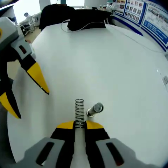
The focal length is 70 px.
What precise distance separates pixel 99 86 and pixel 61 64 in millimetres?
107

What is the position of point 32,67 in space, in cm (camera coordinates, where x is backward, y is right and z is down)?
(-8.5, -7.2, -2.4)

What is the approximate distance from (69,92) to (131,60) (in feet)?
0.74

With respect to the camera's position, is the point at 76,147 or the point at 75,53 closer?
the point at 76,147

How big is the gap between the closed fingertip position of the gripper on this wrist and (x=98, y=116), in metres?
0.03

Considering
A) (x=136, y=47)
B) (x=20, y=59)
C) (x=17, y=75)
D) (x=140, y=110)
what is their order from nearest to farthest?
1. (x=20, y=59)
2. (x=140, y=110)
3. (x=17, y=75)
4. (x=136, y=47)

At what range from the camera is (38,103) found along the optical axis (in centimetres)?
12.8

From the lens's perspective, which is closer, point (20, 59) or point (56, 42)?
point (20, 59)

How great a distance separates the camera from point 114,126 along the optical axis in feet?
0.38

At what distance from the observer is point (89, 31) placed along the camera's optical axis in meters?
0.29

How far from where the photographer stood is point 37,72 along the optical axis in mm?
87

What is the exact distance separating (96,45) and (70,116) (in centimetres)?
22.8

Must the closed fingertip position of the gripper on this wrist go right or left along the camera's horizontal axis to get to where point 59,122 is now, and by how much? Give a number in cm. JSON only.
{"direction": "left", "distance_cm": 4.1}

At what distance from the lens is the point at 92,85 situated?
154 millimetres

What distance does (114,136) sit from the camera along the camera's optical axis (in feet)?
0.35

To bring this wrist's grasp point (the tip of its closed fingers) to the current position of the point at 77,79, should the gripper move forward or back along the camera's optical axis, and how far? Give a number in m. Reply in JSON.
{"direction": "forward", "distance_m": 0.036}

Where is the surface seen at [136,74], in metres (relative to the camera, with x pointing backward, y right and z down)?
(-0.180, 0.155, -0.030)

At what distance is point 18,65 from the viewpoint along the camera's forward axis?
0.18 metres

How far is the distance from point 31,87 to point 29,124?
0.09 m

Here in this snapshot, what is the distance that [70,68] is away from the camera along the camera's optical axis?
0.564 feet

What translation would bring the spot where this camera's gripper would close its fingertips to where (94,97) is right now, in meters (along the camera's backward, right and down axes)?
(-0.019, 0.022, -0.040)

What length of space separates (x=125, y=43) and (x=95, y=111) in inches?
13.60

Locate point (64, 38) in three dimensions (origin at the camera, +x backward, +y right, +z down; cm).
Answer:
(-24.7, -7.3, -18.1)

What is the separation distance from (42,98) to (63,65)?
0.313 feet

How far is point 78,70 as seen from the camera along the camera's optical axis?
0.558 ft

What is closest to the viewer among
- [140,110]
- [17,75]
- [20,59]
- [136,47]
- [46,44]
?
[20,59]
